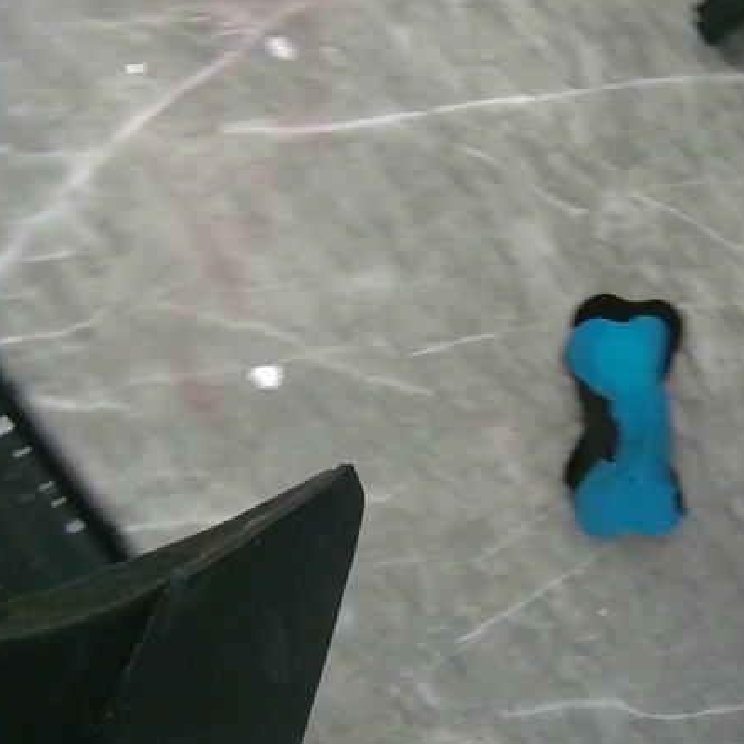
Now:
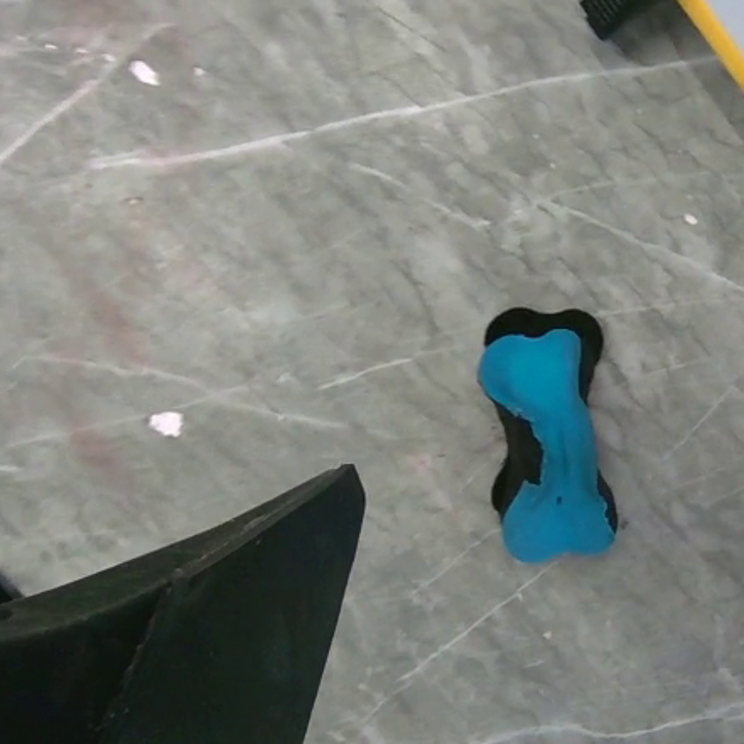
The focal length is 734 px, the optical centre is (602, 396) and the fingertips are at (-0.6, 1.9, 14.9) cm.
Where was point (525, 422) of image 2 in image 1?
[607, 401]
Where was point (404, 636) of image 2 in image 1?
[466, 600]
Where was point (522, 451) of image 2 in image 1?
[599, 430]
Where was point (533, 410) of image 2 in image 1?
[615, 391]
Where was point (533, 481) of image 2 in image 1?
[608, 459]
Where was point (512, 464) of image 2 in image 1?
[587, 442]
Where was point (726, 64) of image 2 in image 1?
out of view
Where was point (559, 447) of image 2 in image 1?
[635, 429]
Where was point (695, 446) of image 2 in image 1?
out of view
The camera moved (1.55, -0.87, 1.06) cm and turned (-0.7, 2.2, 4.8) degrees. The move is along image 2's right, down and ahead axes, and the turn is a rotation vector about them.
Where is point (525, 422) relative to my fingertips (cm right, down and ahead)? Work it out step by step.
In image 1: (607, 401)
Lens distortion: small
Corrected for the turn = (607, 401) rotated by (0.7, -2.2, -4.8) degrees = (579, 393)
Disparity in x = 579 - 525 = 54 px
Pixels from centre = 579 - 602 = -23 px
Depth = (focal length × move right - pixels from centre × move ahead) / disparity = (734 × 1.55 - (-23) × 1.06) / 54 = (1137.7 - (-24.38)) / 54 = 1162.08 / 54 = 21.5 cm
Right of the camera = (x - centre x) × depth / focal length = (525 - 602) × 21.5 / 734 = -2.3 cm
Down from the camera = (y - centre y) × depth / focal length = (422 - 396) × 21.5 / 734 = 0.8 cm
From the fingertips = (right, down, depth) - fingertips = (-2.3, 0.8, 21.5) - (-0.6, 1.9, 14.9) = (-1.7, -1.1, 6.6) cm
Is that point where the fingertips would close? no
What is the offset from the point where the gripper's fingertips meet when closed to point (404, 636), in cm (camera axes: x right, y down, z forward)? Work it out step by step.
In image 1: (466, 600)
Lens distortion: small
Corrected for the turn = (466, 600) rotated by (0.7, -2.2, -4.8) degrees = (454, 604)
Disparity in x = 454 - 404 = 50 px
Pixels from centre = 454 - 602 = -148 px
Depth = (focal length × move right - pixels from centre × move ahead) / disparity = (734 × 1.55 - (-148) × 1.06) / 50 = (1137.7 - (-156.88)) / 50 = 1294.58 / 50 = 25.9 cm
Right of the camera = (x - centre x) × depth / focal length = (404 - 602) × 25.9 / 734 = -7.0 cm
Down from the camera = (y - centre y) × depth / focal length = (636 - 396) × 25.9 / 734 = 8.5 cm
From the fingertips = (right, down, depth) - fingertips = (-7.0, 8.5, 25.9) - (-0.6, 1.9, 14.9) = (-6.4, 6.6, 11.0) cm
Is that point where the fingertips would close? no
